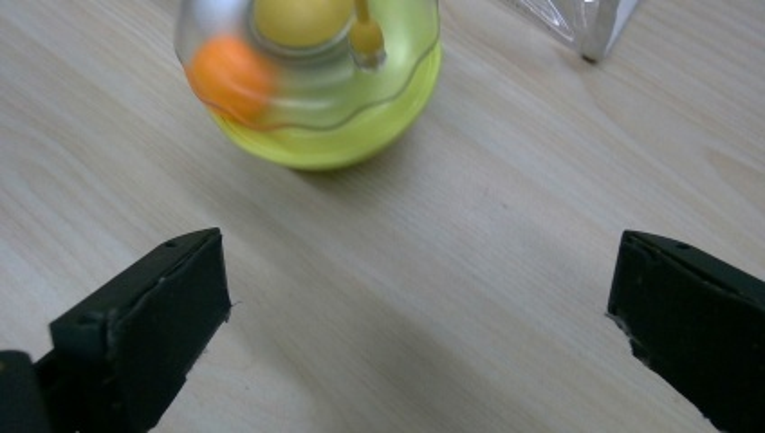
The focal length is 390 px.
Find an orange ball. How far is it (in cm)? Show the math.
Location: (230, 73)
Endpoints: (210, 105), (253, 52)
Apparent span = sqrt((253 - 210)**2 + (105 - 52)**2) = 68 px
Physical span ~ 2.2 cm
Depth = focal length * physical span / apparent span = 390 * 2.2 / 68 = 12.6 cm
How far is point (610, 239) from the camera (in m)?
0.167
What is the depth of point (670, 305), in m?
0.072
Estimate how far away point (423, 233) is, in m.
0.162
